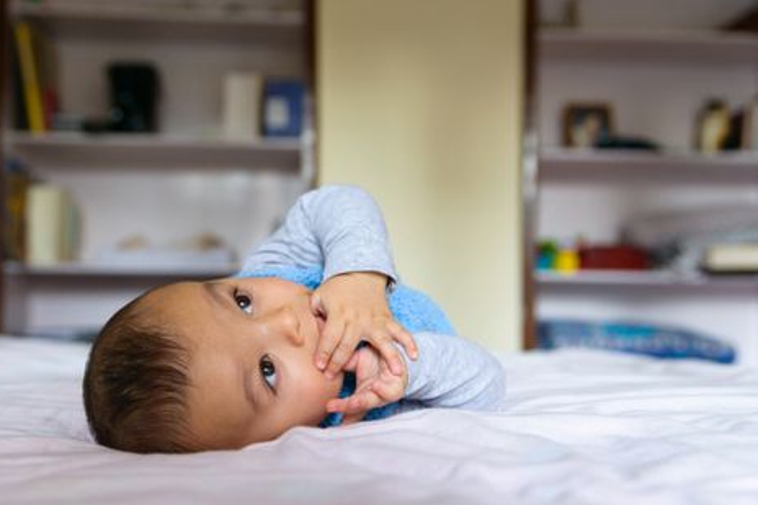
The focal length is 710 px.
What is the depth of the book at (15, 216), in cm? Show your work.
Edge pixels: (17, 159), (15, 261)
Actual span ≈ 35.2 cm
Span in the image = √((17 - 15)² + (261 - 159)²) = 102 px
Depth = focal length × actual span / span in the image = 710 × 35.2 / 102 = 245.0 cm
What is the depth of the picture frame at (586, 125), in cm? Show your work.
Edge pixels: (561, 124), (612, 124)
Actual span ≈ 20.1 cm
Span in the image = 612 - 561 = 51 px
Depth = focal length × actual span / span in the image = 710 × 20.1 / 51 = 279.8 cm
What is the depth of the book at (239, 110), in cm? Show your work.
Edge pixels: (243, 72), (239, 140)
Actual span ≈ 25.0 cm
Span in the image = √((243 - 239)² + (140 - 72)²) = 68 px
Depth = focal length × actual span / span in the image = 710 × 25.0 / 68 = 261.0 cm
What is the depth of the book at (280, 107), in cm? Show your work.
Edge pixels: (283, 78), (283, 136)
Actual span ≈ 20.8 cm
Span in the image = 136 - 78 = 58 px
Depth = focal length × actual span / span in the image = 710 × 20.8 / 58 = 254.6 cm
